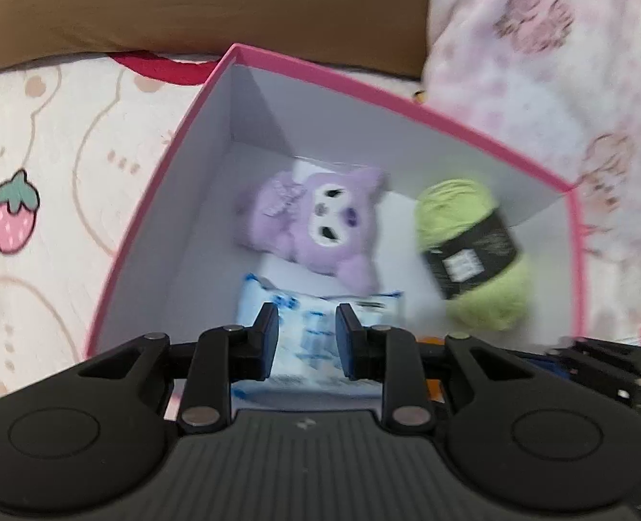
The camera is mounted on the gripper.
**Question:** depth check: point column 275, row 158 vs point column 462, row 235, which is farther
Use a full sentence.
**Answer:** Of point column 275, row 158 and point column 462, row 235, the more remote from the camera is point column 275, row 158.

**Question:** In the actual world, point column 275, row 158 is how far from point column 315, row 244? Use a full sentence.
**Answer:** The distance of point column 275, row 158 from point column 315, row 244 is about 97 mm.

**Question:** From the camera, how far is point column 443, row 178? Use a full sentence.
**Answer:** Relative to the camera, point column 443, row 178 sits at a depth of 275 mm.

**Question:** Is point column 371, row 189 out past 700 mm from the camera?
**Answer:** No

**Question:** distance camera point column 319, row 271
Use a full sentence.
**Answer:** Point column 319, row 271 lies at roughly 260 mm from the camera.

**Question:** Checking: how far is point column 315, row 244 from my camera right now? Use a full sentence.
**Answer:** The estimated depth of point column 315, row 244 from the camera is 251 mm.

